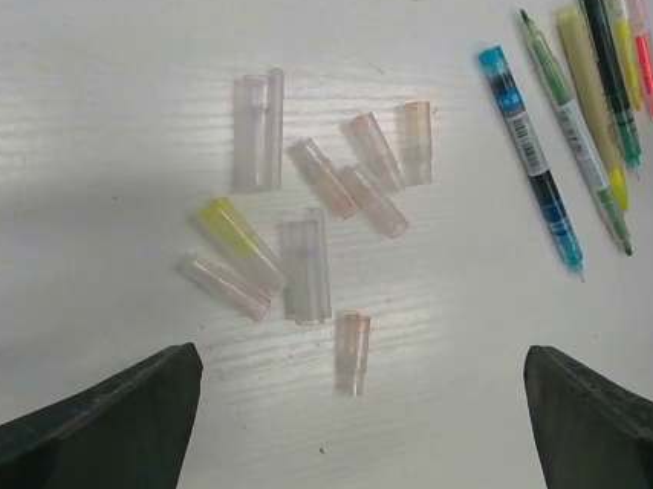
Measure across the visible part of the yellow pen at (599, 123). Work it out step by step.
Real span ≈ 10.2 cm
Edges: (566, 6), (624, 209)
Span in the image = sqrt((624 - 566)^2 + (209 - 6)^2) = 211 px
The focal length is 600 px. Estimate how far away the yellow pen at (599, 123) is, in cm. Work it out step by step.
Depth = focal length * real span / span in the image = 600 * 10.2 / 211 = 29.0 cm
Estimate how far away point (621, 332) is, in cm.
32.6
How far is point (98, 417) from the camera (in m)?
0.098
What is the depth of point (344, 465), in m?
0.252
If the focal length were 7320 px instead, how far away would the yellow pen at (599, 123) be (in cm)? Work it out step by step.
Depth = focal length * real span / span in the image = 7320 * 10.2 / 211 = 353.9 cm
